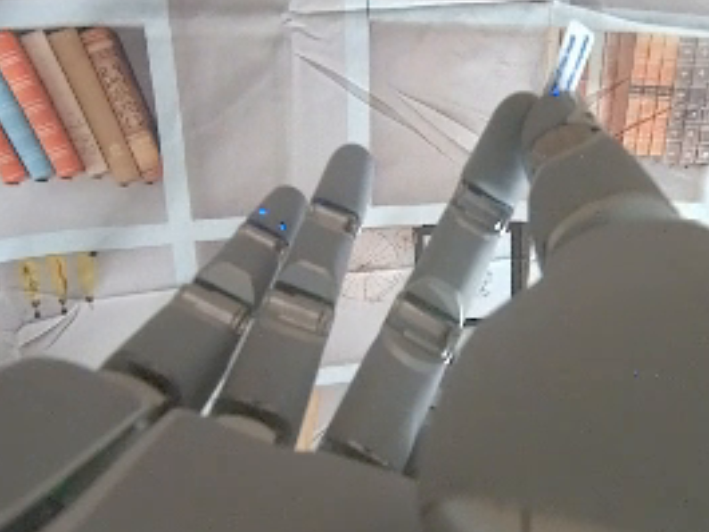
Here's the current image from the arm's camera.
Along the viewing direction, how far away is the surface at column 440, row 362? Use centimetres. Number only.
12.5
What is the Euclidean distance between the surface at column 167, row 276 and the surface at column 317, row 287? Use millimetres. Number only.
422
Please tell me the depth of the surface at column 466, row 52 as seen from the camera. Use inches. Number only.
20.0
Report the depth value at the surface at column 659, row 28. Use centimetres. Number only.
52.2
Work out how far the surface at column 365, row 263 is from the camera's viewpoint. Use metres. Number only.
0.548
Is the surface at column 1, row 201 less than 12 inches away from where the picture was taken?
no
